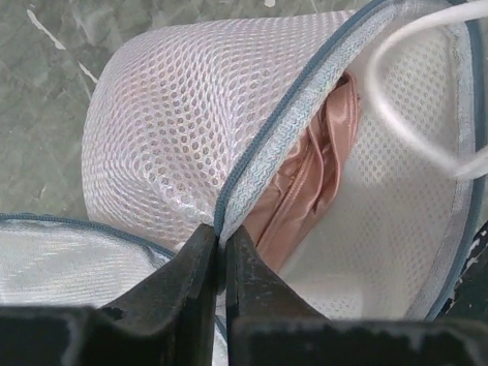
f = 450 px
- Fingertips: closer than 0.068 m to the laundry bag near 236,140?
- yes
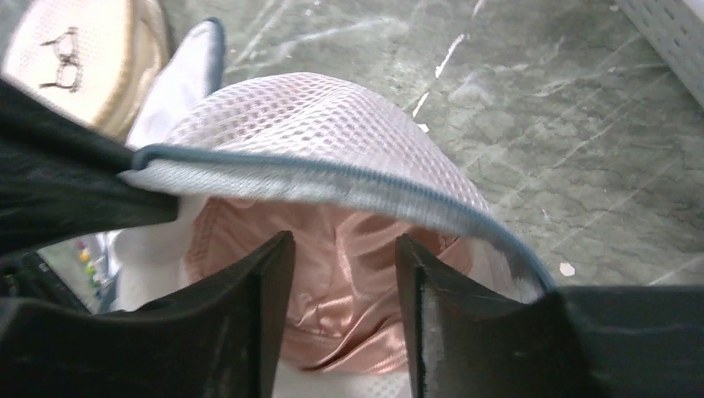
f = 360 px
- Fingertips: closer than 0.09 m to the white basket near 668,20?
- no
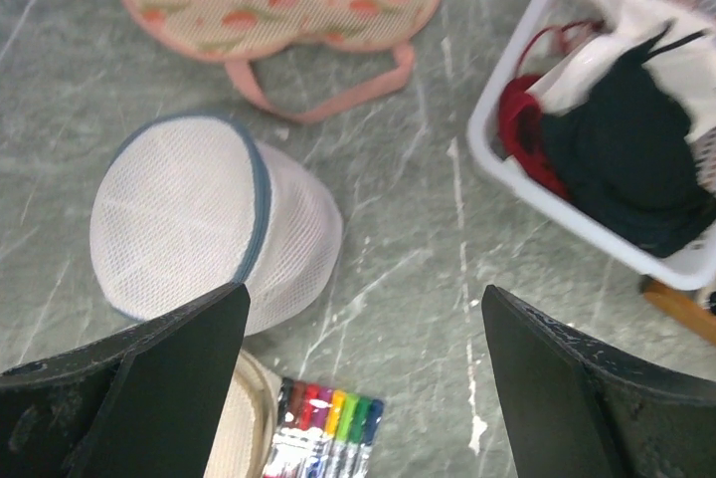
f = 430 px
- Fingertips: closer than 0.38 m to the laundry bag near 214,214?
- yes
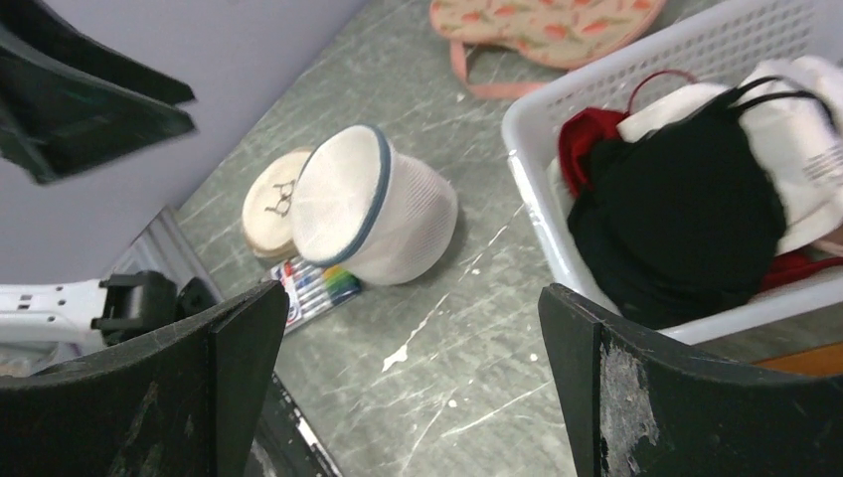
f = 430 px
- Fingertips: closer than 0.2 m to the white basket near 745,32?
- no
